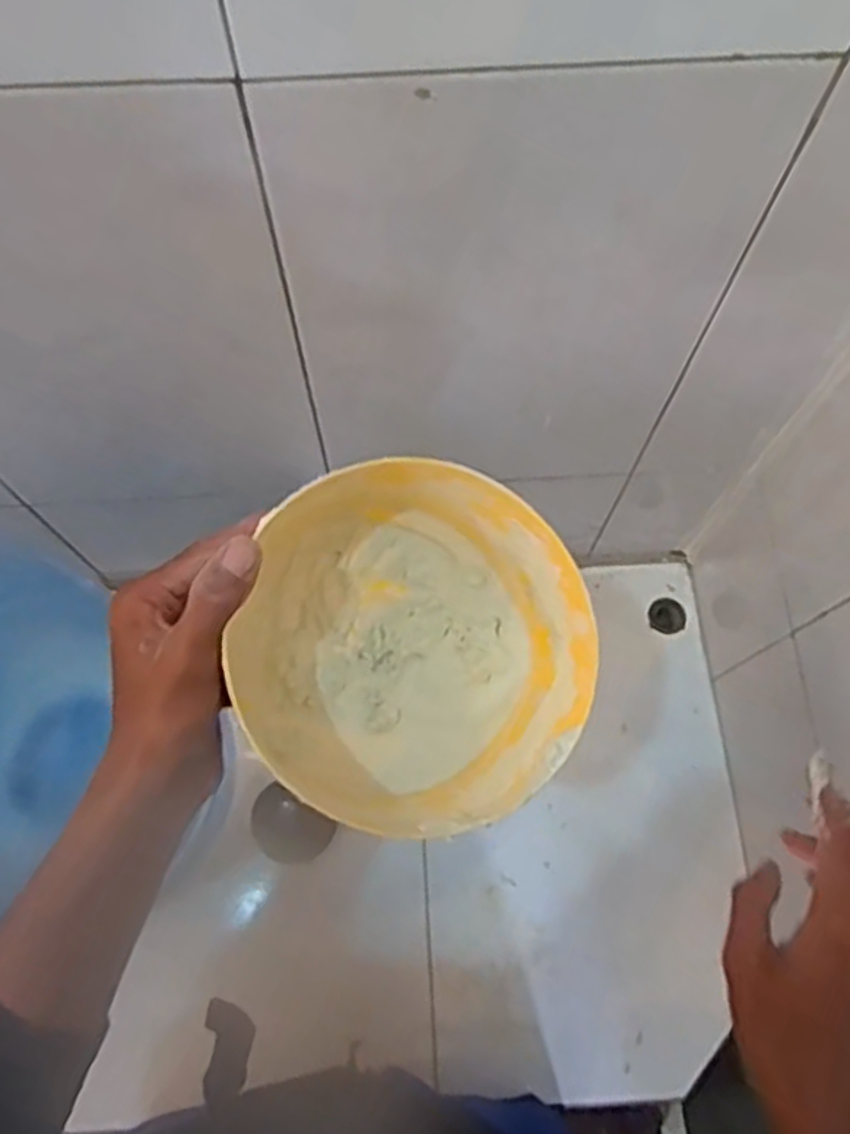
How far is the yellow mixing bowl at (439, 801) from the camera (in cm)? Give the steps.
Opposite edges: (408, 456), (408, 837)
True size ~ 19.5 cm
Size in pixels = 837 - 456 = 381 px
Focal length ~ 880 px
Depth = focal length * true size / size in pixels = 880 * 19.5 / 381 = 45.0 cm
